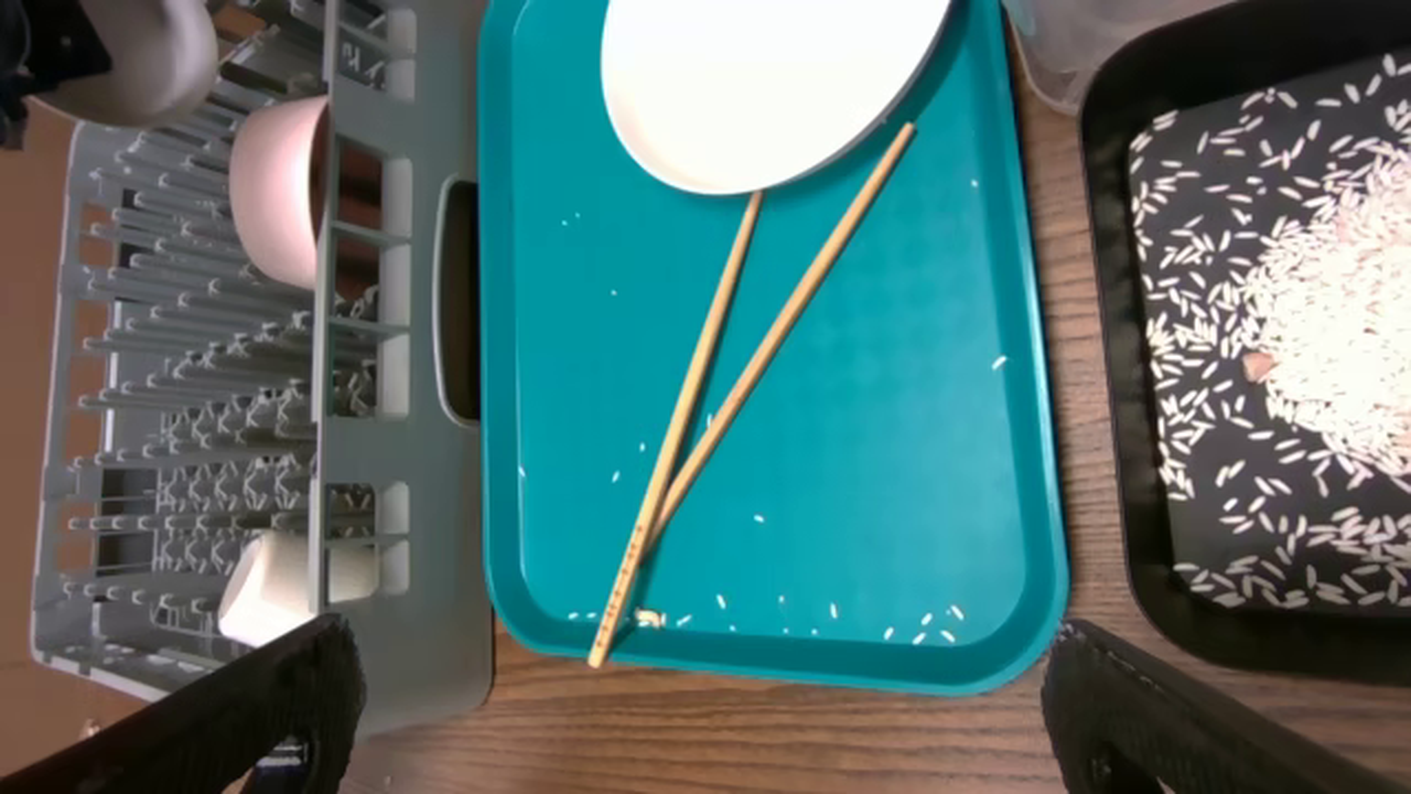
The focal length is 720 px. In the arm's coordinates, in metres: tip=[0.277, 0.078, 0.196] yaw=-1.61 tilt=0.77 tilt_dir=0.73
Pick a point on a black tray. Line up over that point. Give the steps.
Black tray: at (1262, 43)
Where the gripper would land: (1008, 537)
Error right in the image: about 0.080 m
Error up in the image: about 0.152 m
Image right, in the arm's axes = (cos(yaw), sin(yaw)) = (cos(-1.61), sin(-1.61)) = (-0.039, -0.999)
Image up, in the arm's axes = (-sin(yaw), cos(yaw)) = (0.999, -0.039)
Move = error right * image right + error up * image up = 0.080 * (-0.039, -0.999) + 0.152 * (0.999, -0.039) = (0.149, -0.086) m
Target = tip + move = (0.277, 0.078) + (0.149, -0.086) = (0.426, -0.008) m
Distance to move = sqrt(0.149^2 + (-0.086)^2) = 0.172 m
Lined up before the move (within 0.02 m)? 0.172 >= 0.02, so no
